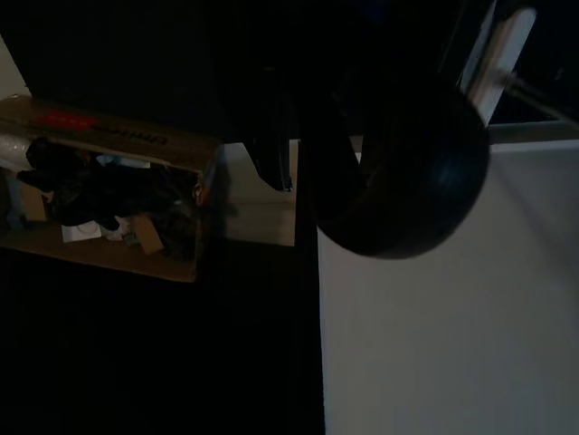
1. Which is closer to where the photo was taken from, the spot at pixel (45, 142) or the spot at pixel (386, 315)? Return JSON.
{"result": "spot at pixel (386, 315)"}
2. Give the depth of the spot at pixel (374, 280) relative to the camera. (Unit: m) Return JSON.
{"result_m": 0.457}
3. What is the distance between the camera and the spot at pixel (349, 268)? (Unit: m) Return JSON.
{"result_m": 0.473}
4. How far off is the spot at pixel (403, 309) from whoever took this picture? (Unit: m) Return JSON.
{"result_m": 0.419}
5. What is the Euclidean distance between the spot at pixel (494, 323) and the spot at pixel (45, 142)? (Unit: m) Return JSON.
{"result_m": 0.730}
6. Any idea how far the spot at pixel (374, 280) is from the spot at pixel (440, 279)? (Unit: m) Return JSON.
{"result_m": 0.084}
